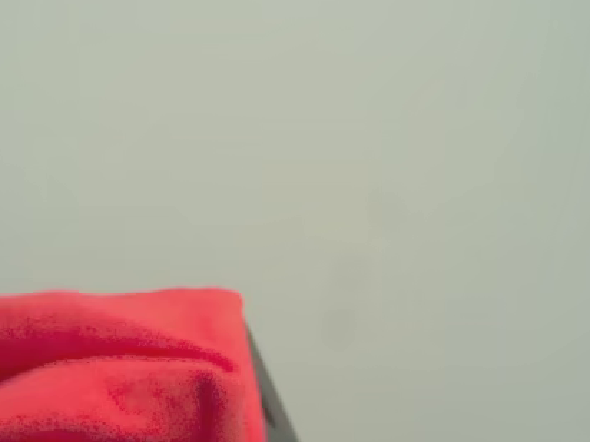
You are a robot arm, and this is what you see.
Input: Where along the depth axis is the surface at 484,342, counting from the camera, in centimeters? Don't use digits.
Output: Sixty centimetres
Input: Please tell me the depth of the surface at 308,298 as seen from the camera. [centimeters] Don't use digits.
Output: Sixty-one centimetres
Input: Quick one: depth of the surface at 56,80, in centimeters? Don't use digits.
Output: Sixty-two centimetres
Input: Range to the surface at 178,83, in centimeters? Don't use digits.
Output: Sixty-one centimetres
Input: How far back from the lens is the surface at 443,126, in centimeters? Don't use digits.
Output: Fifty-nine centimetres
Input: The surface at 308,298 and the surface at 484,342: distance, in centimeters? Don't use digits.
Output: Fourteen centimetres
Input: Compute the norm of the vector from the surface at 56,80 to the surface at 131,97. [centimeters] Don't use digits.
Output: Seven centimetres
